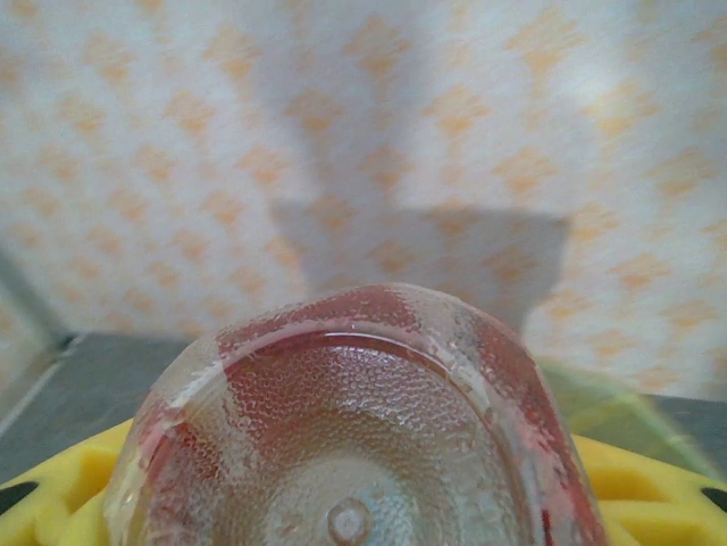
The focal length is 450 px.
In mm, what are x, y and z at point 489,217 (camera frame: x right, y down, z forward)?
(134, -57, 492)

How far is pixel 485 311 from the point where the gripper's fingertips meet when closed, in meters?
0.52

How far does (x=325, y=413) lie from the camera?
0.07 meters

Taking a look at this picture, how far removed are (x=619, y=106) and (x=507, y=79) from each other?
0.10 m

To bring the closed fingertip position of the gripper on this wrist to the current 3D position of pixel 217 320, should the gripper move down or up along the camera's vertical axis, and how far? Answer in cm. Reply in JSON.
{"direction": "down", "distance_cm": 4.7}

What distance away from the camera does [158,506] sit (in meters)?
0.06

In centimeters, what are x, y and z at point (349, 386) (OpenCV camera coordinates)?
(-0.3, 1.8, 6.8)

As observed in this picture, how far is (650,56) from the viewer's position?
36.0cm

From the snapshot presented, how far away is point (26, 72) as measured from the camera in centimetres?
49.2

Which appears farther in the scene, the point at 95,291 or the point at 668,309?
the point at 95,291

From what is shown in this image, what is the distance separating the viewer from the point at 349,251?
568mm

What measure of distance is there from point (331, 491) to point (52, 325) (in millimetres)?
942

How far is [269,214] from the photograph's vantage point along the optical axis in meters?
0.55

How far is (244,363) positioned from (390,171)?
17.03 inches

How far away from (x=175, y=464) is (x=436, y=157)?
431 mm

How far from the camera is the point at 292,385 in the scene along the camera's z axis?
0.07 meters

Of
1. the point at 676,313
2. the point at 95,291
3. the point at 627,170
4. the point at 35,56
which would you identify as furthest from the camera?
the point at 95,291

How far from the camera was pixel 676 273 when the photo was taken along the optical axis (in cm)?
48.9

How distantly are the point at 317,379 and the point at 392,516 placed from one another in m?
0.02

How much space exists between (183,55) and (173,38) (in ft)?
0.06

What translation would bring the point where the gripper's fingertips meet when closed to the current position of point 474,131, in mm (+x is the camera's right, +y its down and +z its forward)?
(103, -169, 338)

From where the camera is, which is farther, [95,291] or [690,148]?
[95,291]

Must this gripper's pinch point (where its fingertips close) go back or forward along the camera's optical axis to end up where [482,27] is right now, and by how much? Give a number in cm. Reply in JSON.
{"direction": "forward", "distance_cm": 27.9}

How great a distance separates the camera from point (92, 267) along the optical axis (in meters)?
0.70

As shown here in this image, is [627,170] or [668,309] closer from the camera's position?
[627,170]

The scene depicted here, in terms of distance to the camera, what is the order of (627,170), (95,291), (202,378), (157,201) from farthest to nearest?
(95,291)
(157,201)
(627,170)
(202,378)

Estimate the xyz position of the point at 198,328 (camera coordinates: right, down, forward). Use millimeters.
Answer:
(-286, 99, 745)
